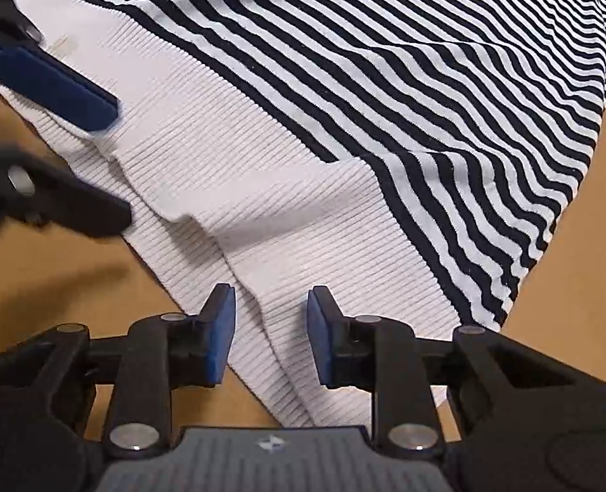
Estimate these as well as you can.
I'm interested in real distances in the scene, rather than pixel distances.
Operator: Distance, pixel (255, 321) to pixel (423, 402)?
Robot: Roughly 9.8 cm.
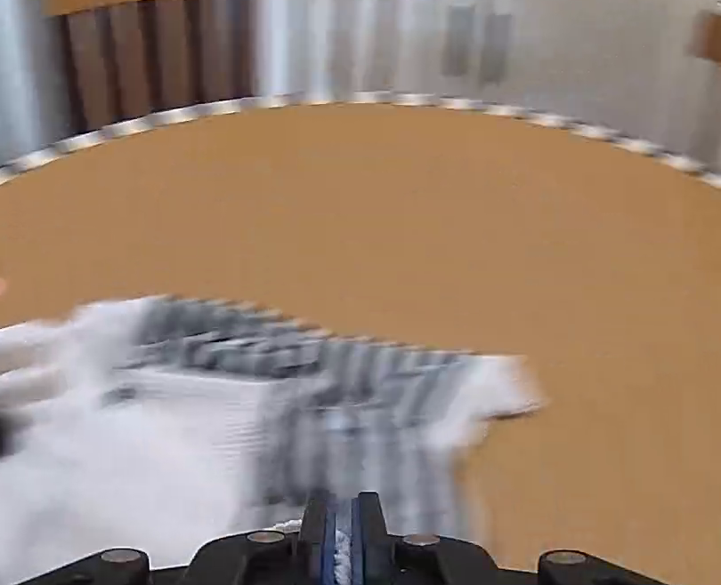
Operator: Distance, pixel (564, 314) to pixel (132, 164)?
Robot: Roughly 35.9 cm.
